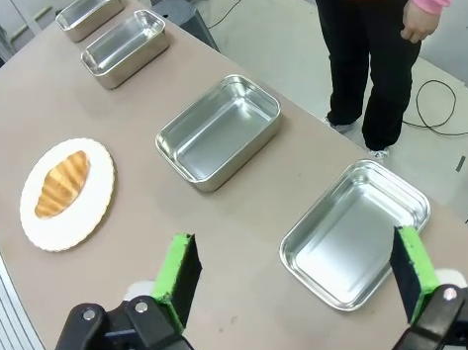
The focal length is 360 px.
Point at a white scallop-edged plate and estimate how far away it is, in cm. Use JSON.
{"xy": [59, 232], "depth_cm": 51.8}
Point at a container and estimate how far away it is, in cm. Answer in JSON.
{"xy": [220, 132], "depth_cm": 59.7}
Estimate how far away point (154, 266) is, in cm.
48.6
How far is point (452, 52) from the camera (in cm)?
180.5
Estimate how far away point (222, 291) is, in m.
0.46
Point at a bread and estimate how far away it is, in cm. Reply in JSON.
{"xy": [63, 183], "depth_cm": 53.5}
